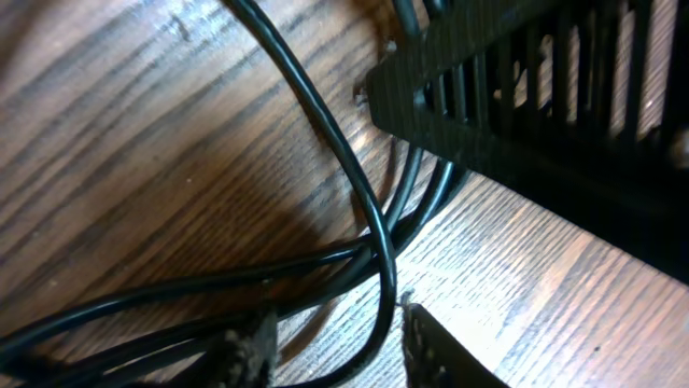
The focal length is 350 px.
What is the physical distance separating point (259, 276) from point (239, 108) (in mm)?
47

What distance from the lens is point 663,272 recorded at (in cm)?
5.4

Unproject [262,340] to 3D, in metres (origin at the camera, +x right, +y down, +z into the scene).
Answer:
(-0.019, 0.034, 0.081)

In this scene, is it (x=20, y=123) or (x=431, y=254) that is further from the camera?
(x=431, y=254)

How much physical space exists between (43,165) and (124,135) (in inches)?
0.73

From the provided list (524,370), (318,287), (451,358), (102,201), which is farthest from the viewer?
(524,370)

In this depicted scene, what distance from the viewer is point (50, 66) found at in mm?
76

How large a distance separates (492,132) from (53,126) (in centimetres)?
9.7

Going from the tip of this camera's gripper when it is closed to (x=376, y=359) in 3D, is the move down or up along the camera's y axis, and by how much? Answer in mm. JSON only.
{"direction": "down", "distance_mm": 24}

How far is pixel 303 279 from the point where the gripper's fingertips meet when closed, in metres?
0.018

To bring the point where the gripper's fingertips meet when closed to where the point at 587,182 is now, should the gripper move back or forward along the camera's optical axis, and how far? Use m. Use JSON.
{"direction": "back", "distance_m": 0.036}

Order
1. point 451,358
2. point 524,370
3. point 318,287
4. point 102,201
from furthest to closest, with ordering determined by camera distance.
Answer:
point 524,370 > point 318,287 > point 102,201 > point 451,358

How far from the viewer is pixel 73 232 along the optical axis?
8.5 centimetres

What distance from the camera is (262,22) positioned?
85 millimetres

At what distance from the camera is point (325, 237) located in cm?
10.5

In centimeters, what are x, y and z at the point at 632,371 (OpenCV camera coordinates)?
(14.0, 8.6, 16.9)

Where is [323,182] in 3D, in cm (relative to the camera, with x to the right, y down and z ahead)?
(-0.6, -0.3, 10.1)

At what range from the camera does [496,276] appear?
0.129m

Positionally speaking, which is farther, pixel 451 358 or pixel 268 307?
pixel 268 307

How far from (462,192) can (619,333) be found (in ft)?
0.385

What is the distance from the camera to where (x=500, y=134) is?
7.0 centimetres

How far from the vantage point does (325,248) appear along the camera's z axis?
0.106 meters

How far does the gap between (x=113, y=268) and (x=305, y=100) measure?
6.6 cm

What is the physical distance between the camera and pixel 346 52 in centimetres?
9.4

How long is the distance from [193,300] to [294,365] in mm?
39

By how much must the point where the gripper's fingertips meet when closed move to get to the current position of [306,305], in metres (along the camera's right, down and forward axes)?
(-0.011, 0.000, 0.010)
